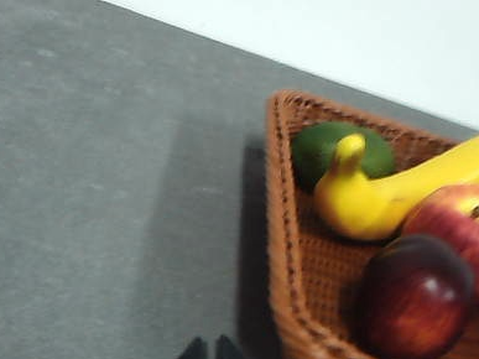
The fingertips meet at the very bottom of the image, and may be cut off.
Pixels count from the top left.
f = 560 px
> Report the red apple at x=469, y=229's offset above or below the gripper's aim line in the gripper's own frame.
down 4.9 centimeters
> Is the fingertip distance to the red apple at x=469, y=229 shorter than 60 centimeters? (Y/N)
Y
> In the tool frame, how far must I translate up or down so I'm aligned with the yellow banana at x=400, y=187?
down 4.1 centimeters
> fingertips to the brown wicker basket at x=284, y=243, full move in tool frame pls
right 3.3 centimeters, down 3.4 centimeters and forward 14.1 centimeters
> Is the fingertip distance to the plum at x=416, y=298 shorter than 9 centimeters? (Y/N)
N
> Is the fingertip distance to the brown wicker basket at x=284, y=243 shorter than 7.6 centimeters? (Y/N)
N
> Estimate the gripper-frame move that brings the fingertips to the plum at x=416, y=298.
right 9.8 centimeters, down 6.1 centimeters and forward 13.7 centimeters
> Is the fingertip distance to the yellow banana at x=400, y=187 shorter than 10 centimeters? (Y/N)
N
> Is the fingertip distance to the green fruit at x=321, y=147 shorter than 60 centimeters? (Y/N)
Y
